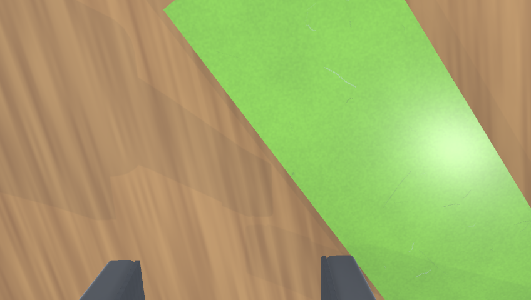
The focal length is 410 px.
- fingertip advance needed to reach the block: 0.4 inches
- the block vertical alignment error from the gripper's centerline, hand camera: 1.5 inches up
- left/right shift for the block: 1.4 inches right
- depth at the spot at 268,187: 5.7 inches
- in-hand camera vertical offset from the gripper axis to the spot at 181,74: 2.0 inches up
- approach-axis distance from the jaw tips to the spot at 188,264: 1.6 inches
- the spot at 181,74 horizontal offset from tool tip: 0.7 inches left
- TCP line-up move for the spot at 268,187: 0.4 inches right; 0.5 inches up
